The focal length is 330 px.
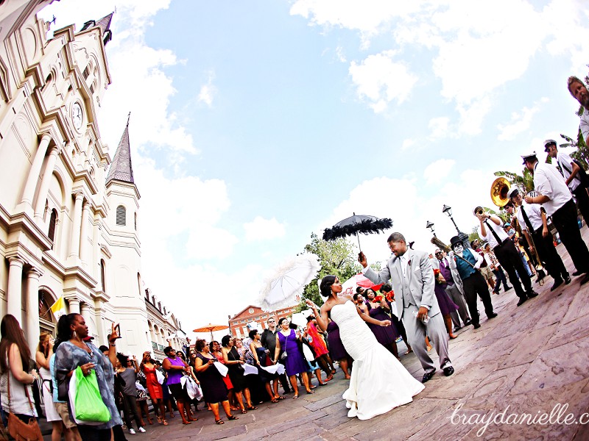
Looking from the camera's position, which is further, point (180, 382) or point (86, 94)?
point (86, 94)

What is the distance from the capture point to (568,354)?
223cm

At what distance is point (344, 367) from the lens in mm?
8168

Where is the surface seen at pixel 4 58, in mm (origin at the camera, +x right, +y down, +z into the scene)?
(-11095, -6206, 12745)

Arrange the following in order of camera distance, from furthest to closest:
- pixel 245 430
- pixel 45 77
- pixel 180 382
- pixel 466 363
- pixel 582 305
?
pixel 45 77 > pixel 180 382 > pixel 245 430 > pixel 466 363 > pixel 582 305

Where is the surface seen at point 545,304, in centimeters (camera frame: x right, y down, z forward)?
(350, 117, 461)

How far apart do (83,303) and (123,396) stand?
11795 millimetres

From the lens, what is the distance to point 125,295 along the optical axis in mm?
25930

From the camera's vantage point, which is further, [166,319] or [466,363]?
[166,319]

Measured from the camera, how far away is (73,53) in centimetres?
2186

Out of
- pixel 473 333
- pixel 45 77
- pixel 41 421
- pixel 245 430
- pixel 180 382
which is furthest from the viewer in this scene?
pixel 45 77

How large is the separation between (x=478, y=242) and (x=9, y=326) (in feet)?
35.8

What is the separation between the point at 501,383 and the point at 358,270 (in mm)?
29178

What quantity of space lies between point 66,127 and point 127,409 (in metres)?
16.0

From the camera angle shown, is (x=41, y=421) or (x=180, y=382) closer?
(x=180, y=382)

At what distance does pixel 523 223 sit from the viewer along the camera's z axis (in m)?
7.22

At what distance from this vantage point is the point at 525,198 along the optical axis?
4.95m

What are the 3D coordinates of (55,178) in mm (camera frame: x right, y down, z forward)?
(-12484, -2174, 17428)

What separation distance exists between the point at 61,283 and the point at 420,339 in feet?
57.5

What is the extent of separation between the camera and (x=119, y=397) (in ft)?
26.2

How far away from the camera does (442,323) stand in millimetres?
4318

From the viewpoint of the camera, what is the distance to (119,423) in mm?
3544

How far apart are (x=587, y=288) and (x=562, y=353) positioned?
1856 millimetres
